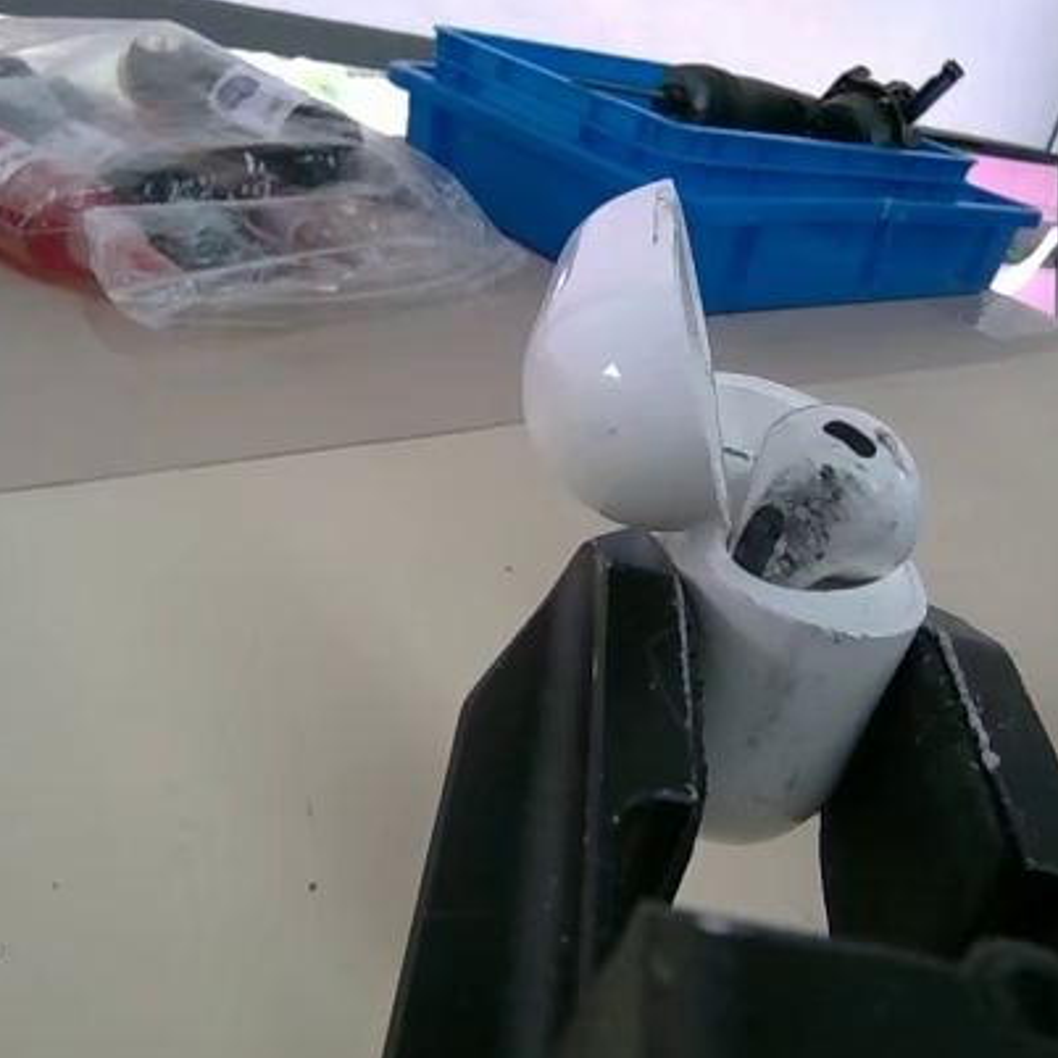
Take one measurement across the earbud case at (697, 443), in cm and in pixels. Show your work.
Real size ≈ 4.5 cm
Endpoints: (596, 214), (841, 771)
Apparent size = √((841 - 596)² + (771 - 214)²) = 609 px
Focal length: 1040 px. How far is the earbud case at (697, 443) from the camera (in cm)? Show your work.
Depth = focal length × real size / apparent size = 1040 × 4.5 / 609 = 7.7 cm
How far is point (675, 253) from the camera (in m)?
0.07
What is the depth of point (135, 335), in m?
0.34
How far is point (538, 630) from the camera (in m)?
0.07
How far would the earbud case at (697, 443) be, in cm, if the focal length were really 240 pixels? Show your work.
Depth = focal length × real size / apparent size = 240 × 4.5 / 609 = 1.8 cm
